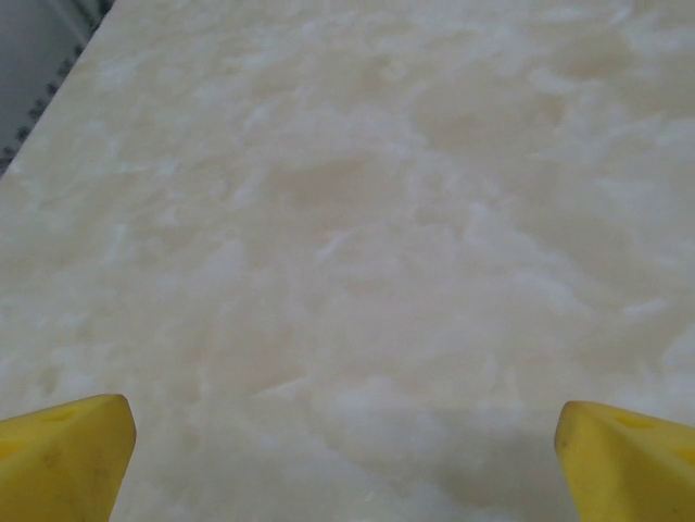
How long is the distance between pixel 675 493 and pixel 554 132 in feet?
0.55

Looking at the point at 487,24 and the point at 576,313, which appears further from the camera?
the point at 487,24

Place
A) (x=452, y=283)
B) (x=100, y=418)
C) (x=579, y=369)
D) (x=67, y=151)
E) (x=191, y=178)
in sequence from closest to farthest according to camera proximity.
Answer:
1. (x=100, y=418)
2. (x=579, y=369)
3. (x=452, y=283)
4. (x=191, y=178)
5. (x=67, y=151)

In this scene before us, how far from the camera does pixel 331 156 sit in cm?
21.7

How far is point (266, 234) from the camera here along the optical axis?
0.658ft

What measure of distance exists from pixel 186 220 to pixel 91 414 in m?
0.15

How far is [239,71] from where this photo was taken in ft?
0.91

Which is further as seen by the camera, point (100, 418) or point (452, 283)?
point (452, 283)

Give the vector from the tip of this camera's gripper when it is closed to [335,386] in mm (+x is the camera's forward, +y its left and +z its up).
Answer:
(62, 3, -10)

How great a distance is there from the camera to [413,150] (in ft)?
0.68

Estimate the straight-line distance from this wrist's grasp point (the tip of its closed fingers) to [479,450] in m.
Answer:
0.06

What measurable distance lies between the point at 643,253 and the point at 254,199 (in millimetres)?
167

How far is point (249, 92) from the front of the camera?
0.26m

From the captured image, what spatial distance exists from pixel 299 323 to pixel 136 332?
76mm

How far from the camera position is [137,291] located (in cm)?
20.1

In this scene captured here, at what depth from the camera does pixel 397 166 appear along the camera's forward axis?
20.3 cm

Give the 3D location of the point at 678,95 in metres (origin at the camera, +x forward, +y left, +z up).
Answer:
(0.187, -0.150, 0.075)

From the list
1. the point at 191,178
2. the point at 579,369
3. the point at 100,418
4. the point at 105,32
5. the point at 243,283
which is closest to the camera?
the point at 100,418

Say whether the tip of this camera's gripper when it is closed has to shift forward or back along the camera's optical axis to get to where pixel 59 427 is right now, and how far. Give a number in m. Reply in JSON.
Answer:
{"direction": "back", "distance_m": 0.019}

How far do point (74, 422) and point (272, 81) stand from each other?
0.23 m

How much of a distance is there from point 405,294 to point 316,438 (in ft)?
0.21

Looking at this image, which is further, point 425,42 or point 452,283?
point 425,42

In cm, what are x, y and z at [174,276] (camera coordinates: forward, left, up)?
(20.0, 7.8, -0.6)

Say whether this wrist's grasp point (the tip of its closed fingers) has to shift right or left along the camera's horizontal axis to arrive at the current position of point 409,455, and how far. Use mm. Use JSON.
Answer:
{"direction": "right", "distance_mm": 22}

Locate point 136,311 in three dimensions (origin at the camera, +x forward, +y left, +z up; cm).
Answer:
(19.5, 9.4, -2.1)

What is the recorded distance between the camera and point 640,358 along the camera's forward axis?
5.41 inches

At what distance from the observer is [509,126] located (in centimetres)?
20.0
